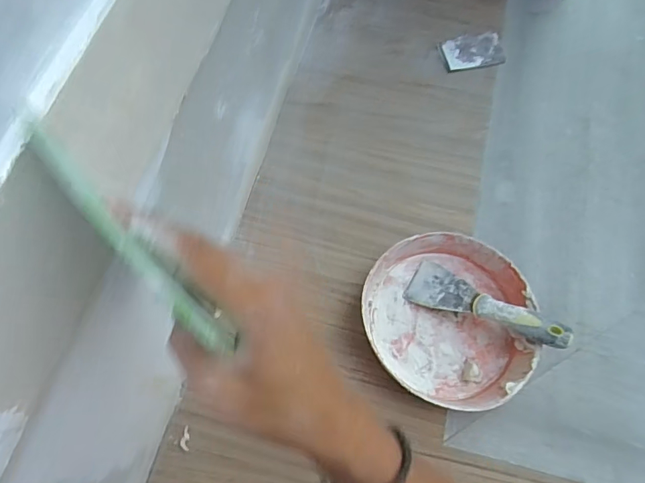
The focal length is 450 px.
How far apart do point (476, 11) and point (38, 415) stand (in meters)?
0.831

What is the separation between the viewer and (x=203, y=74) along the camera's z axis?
385 mm

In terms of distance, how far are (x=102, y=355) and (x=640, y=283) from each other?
64.4 centimetres

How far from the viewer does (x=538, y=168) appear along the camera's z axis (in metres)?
0.664

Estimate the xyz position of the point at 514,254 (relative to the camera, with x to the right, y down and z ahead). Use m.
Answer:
(0.264, 0.018, 0.612)

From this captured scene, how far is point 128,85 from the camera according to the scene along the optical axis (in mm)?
270

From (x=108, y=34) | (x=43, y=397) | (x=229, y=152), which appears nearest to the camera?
(x=108, y=34)

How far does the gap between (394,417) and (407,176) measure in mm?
325

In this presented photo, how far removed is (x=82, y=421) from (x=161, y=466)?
0.213 m

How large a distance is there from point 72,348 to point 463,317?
1.465ft

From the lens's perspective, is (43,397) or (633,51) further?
(633,51)

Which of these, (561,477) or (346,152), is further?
(346,152)

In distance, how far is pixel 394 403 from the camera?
53.0 cm

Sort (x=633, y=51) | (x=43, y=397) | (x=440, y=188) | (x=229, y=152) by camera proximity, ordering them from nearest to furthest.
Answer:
(x=43, y=397)
(x=229, y=152)
(x=440, y=188)
(x=633, y=51)

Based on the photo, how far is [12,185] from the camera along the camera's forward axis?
0.651 feet

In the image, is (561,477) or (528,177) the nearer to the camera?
(561,477)

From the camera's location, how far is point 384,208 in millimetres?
623

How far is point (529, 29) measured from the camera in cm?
76.2

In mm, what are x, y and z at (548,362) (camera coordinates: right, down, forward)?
(280, 149, 551)

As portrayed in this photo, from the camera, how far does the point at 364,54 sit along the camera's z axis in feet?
2.416

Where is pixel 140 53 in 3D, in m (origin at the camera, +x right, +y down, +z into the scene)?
(-0.110, -0.114, 0.274)

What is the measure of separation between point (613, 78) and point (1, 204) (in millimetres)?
830

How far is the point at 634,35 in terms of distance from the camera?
755 millimetres
